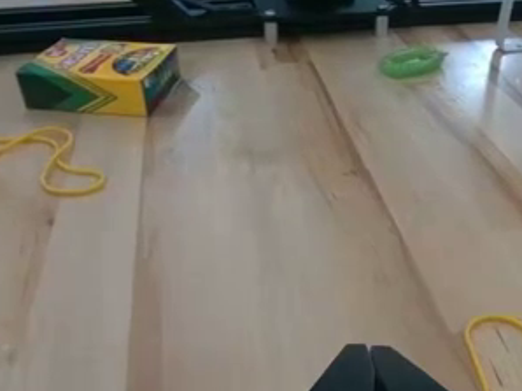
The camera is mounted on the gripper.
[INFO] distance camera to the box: 15.8 inches
